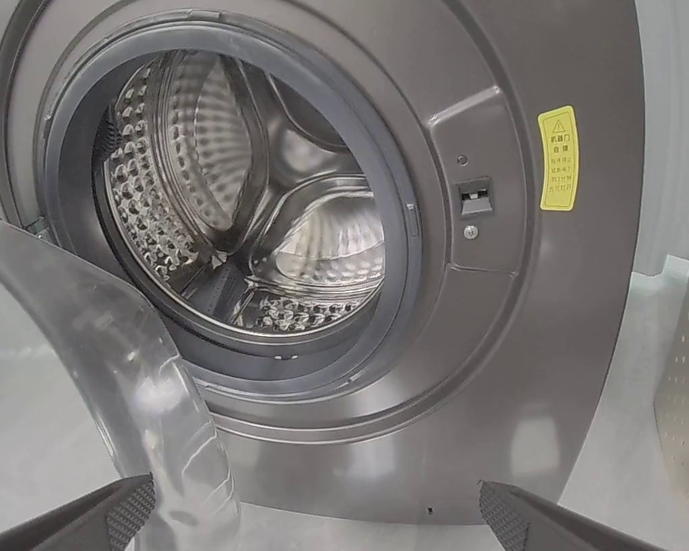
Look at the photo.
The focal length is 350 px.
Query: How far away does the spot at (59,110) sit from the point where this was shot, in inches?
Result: The spot at (59,110) sits about 7.9 in away.
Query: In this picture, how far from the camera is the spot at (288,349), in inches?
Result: Around 14.0 in.
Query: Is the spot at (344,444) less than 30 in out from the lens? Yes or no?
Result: yes
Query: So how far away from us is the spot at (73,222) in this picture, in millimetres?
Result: 267 mm.
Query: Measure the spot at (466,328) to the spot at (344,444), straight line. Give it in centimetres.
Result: Around 18.6 cm, point to point.
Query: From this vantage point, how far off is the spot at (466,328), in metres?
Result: About 0.238 m from the camera.
